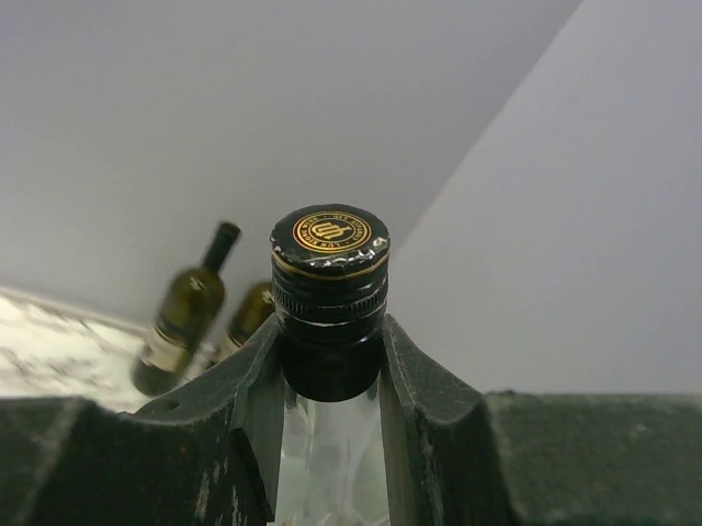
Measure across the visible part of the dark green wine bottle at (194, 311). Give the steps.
Actual size ≈ 6.7 cm
Opposite edges: (165, 297), (212, 321)
Size in the image = √((212 − 165)² + (321 − 297)²) = 53 px
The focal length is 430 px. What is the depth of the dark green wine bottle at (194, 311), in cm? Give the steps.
Distance from the camera = focal length × actual size ÷ size in the image = 430 × 6.7 ÷ 53 = 54.4 cm
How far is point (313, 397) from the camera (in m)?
0.122
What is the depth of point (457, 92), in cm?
58.0
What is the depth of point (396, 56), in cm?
54.3
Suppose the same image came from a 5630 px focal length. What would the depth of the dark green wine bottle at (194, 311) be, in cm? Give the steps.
Distance from the camera = focal length × actual size ÷ size in the image = 5630 × 6.7 ÷ 53 = 711.7 cm
